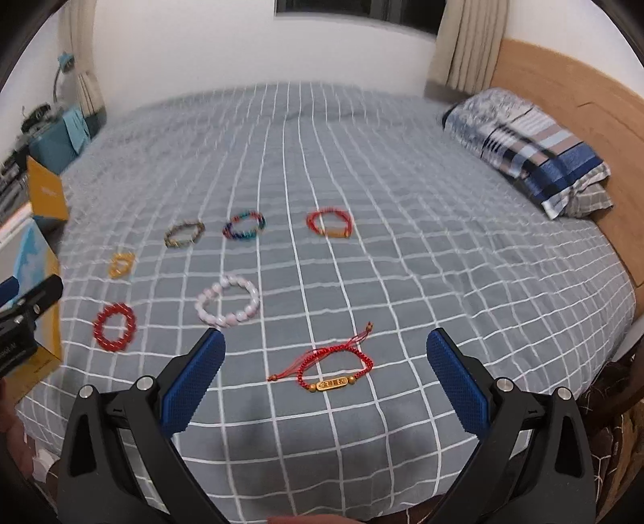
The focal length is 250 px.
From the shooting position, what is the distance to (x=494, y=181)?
0.571m

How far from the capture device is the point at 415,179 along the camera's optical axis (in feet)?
1.664

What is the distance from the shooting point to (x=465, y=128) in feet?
2.384

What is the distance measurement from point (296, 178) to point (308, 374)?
37.4cm

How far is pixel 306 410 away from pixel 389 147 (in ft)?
2.239

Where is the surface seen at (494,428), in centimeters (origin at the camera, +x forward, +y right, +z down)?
(4.5, 4.5, 4.5)

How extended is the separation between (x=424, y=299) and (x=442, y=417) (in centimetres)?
14.9

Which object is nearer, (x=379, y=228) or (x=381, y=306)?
(x=381, y=306)

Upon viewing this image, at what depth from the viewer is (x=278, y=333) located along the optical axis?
0.252 m

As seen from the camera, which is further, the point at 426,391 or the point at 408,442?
the point at 426,391

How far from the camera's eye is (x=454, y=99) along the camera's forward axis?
1008 mm

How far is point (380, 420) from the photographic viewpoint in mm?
195

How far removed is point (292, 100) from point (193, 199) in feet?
2.175

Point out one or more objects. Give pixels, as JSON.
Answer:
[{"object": "pink bead bracelet", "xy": [227, 306]}, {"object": "red cord bracelet", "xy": [331, 369]}]

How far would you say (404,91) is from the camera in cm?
102.7

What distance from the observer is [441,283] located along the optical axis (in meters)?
0.318

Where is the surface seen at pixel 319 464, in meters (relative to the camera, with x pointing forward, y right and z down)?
(0.161, -0.008, 0.174)
